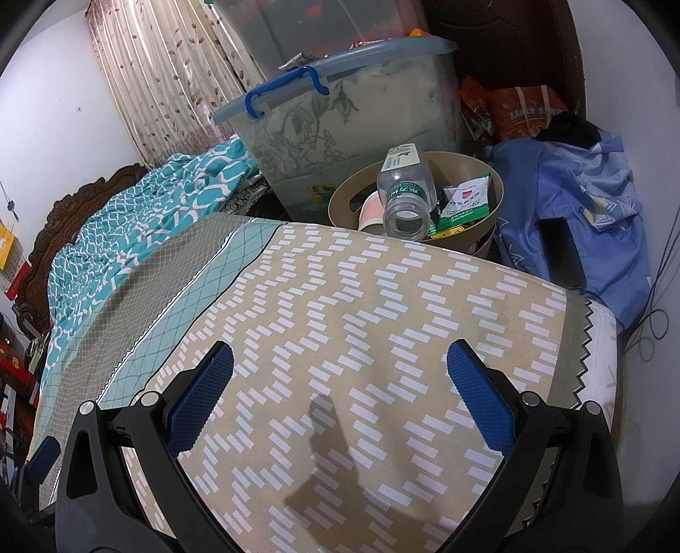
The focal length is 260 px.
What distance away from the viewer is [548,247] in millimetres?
375

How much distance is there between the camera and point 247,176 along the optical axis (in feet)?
1.861

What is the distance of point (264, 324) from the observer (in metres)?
0.190

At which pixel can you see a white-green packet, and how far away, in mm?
(464, 200), 265 mm

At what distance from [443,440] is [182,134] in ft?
6.353

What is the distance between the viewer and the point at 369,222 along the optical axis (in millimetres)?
288

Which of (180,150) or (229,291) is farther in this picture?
(180,150)

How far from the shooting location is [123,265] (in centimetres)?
48.3

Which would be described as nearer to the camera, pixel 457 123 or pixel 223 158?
pixel 457 123

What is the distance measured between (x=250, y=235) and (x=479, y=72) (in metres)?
1.101

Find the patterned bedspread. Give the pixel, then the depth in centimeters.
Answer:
(340, 306), 17.7 centimeters

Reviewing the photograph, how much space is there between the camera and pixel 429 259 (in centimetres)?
17.1

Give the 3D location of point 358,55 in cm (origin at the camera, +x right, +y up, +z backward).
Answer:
(2.6, 27.9, -24.9)

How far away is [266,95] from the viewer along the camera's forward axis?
330 mm

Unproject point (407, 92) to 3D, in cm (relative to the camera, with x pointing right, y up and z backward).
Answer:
(9.4, 24.7, -28.8)

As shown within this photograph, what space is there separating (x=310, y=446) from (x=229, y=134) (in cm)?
161.6

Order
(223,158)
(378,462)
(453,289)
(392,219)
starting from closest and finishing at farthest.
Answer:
(378,462) → (453,289) → (392,219) → (223,158)

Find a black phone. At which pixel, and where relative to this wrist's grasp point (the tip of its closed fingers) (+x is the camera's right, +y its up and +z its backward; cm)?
(561, 251), offset (41.9, 7.8, -23.0)

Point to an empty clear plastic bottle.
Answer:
(406, 195)

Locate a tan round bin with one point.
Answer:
[497, 200]

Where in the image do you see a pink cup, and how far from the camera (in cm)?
(370, 212), 30.5 cm

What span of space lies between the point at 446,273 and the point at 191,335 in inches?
8.69

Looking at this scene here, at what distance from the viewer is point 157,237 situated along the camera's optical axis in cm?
53.7
